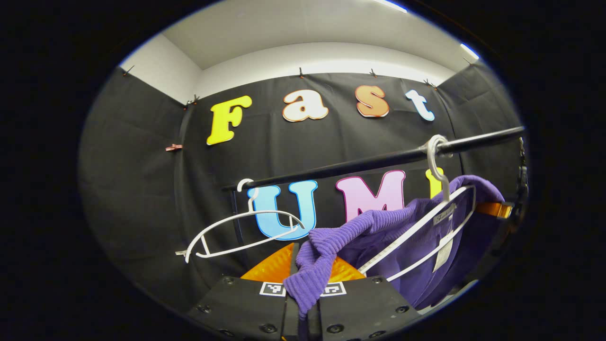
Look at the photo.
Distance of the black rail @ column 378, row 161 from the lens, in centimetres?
17.7 centimetres
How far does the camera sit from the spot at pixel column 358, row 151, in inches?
26.3 inches
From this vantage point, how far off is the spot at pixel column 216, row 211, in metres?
0.679 metres
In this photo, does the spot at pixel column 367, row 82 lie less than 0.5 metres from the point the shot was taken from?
nope
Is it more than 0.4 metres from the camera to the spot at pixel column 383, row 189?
yep
